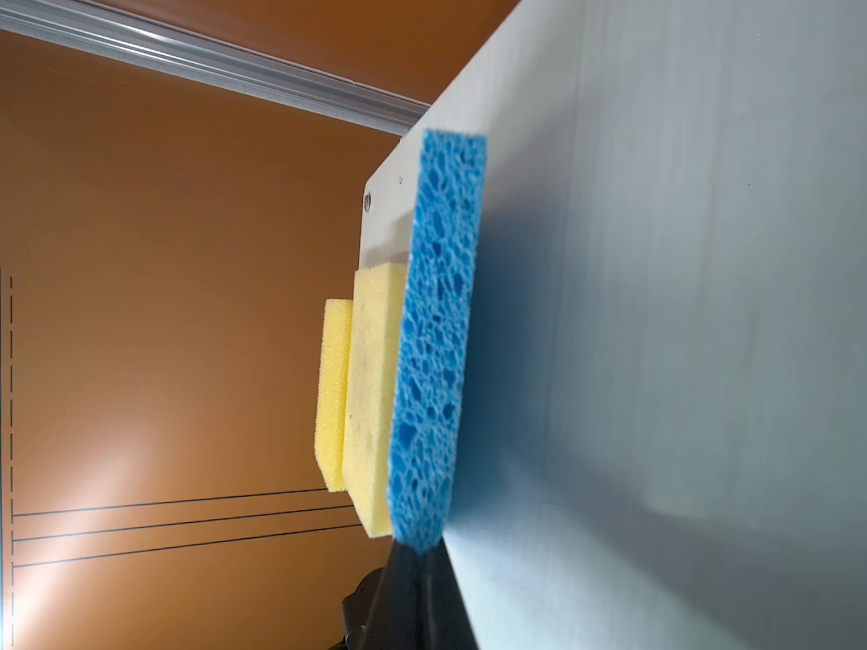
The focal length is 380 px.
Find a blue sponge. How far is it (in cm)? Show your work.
Position in the image: (452, 155)
Endpoints: (399, 339), (466, 346)
Size in pixels = sqrt((466 - 399)^2 + (346 - 339)^2) = 67 px
True size: about 1.5 cm
Distance from the camera = focal length * true size / size in pixels = 380 * 1.5 / 67 = 8.5 cm
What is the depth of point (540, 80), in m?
0.109
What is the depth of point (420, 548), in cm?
8.4
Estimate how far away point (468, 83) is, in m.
0.153
